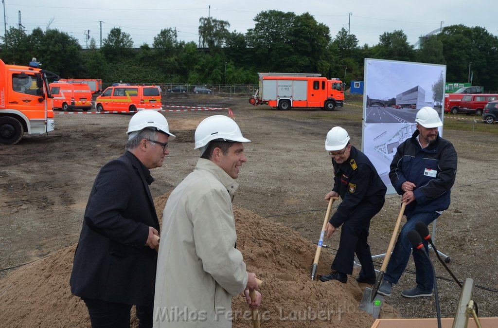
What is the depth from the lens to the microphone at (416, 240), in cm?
226.6
